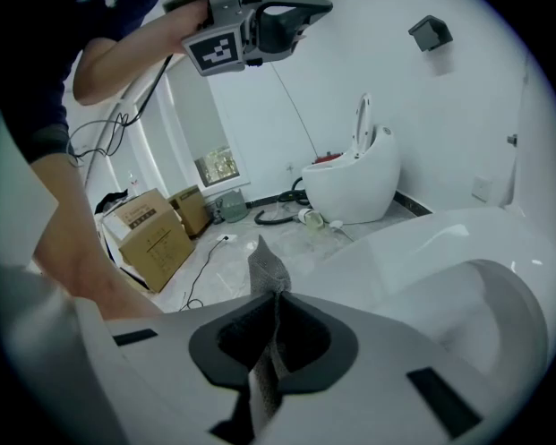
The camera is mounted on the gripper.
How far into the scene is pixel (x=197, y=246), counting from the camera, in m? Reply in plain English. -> From the lens, pixel (x=197, y=246) is about 1.323 m away.
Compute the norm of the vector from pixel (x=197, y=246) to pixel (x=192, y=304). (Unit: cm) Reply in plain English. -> The distance of pixel (x=197, y=246) from pixel (x=192, y=304) is about 77.2 cm.
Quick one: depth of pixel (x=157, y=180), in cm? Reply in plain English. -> The distance from the camera to pixel (x=157, y=180) is 190.8 cm.
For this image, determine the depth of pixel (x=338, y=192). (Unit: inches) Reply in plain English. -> The distance between the lens and pixel (x=338, y=192) is 32.3 in.
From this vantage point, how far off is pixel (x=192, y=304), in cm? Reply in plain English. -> From the lens, pixel (x=192, y=304) is about 67.5 cm away.
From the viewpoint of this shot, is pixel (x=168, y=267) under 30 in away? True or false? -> false
